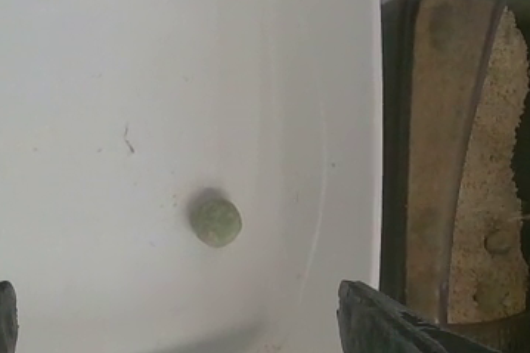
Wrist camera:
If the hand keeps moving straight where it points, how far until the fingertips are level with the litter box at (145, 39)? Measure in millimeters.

239mm.

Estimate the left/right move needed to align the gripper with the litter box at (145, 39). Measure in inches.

Left by 0.8in.

